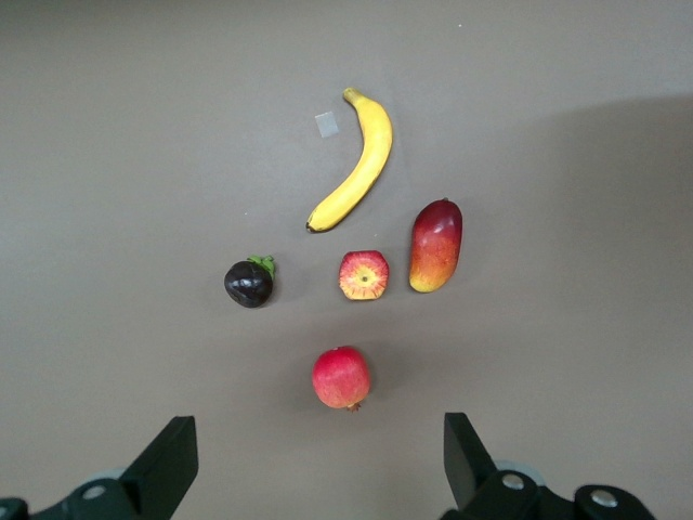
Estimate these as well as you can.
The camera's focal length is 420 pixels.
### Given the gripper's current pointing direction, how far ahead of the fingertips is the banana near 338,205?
About 37.8 centimeters.

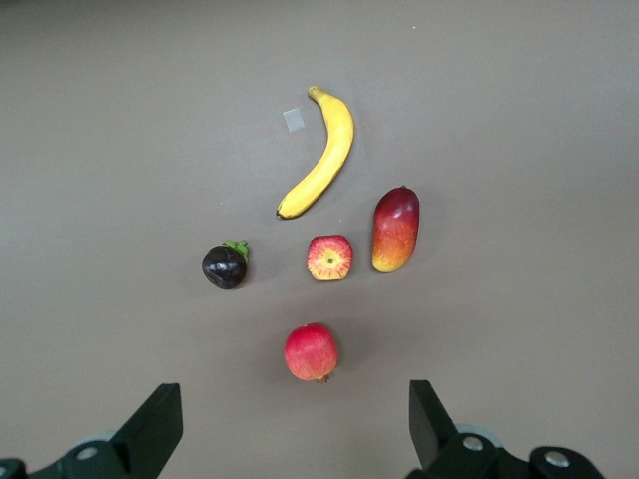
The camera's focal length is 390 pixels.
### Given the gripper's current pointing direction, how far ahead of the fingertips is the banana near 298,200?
About 38.1 centimeters.

